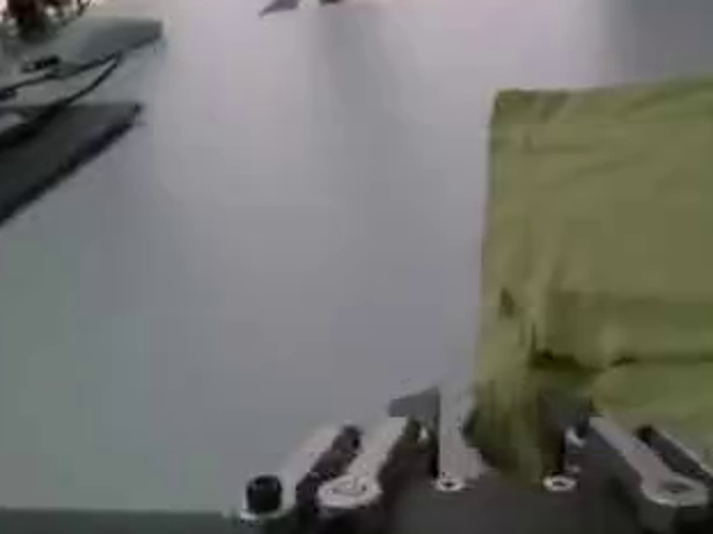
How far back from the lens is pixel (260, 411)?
roughly 29.2 cm
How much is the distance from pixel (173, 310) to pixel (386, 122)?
roughly 19.1 cm
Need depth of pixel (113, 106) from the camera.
roughly 59.8 cm
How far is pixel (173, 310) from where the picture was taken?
roughly 36.4 cm
